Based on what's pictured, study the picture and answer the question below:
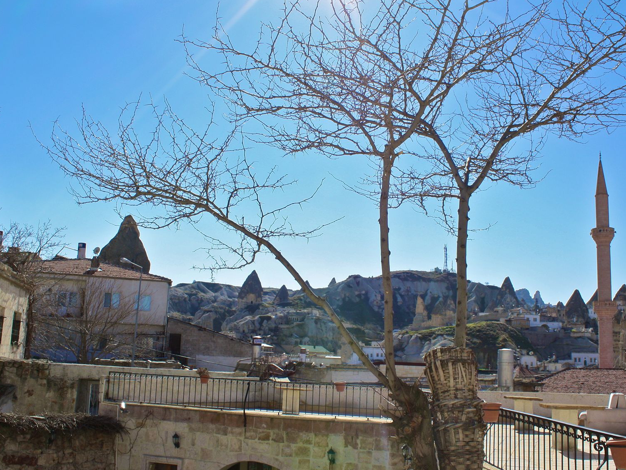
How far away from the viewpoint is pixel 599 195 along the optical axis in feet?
133

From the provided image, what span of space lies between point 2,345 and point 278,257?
572 inches

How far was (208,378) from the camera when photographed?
49.2ft

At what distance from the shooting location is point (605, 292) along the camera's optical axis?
40.4 metres

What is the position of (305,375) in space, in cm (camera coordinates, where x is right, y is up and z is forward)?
(-34, -611, 2556)

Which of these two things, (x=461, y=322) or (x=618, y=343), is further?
(x=618, y=343)

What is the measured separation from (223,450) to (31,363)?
19.8ft

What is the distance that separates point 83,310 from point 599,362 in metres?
33.9

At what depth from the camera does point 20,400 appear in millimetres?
15164

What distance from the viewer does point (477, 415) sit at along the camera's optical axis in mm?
5169

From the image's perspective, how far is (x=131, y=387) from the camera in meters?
14.3

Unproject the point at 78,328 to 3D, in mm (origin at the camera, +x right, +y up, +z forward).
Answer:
(-11886, -4748, 30020)

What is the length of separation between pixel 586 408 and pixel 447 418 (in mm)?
9863

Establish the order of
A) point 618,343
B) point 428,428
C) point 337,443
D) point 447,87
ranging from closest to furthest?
point 428,428 → point 447,87 → point 337,443 → point 618,343

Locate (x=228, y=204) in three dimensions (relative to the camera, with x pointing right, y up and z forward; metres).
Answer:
(-0.90, 0.33, 6.33)

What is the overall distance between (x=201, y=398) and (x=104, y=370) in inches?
107

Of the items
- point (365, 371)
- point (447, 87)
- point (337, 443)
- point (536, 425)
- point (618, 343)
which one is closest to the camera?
point (447, 87)

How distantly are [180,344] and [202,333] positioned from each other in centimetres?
148

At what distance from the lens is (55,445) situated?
12.2m

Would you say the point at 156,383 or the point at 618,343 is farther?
the point at 618,343

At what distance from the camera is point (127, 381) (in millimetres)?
14354

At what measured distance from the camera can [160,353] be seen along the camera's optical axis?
34069mm

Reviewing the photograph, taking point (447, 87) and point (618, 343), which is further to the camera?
point (618, 343)
